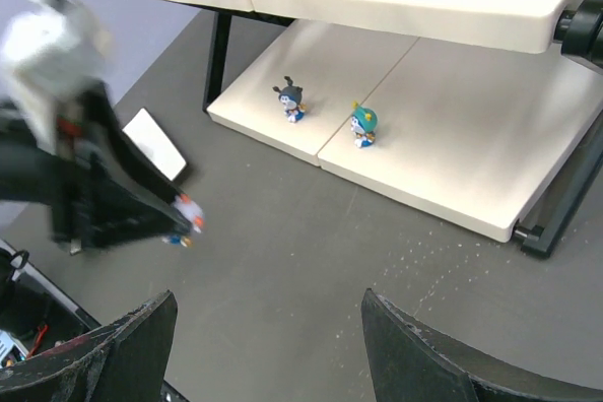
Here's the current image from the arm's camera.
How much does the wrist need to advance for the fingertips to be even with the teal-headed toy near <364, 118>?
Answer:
about 29.9 cm
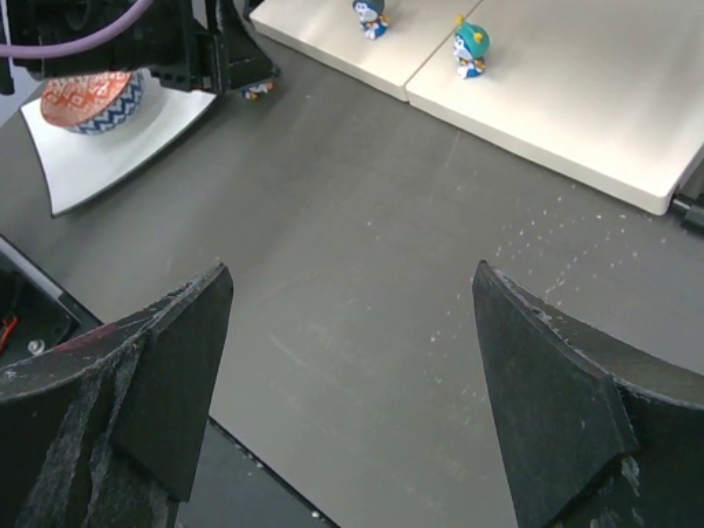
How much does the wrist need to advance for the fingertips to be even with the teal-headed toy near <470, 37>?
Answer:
about 29.1 cm
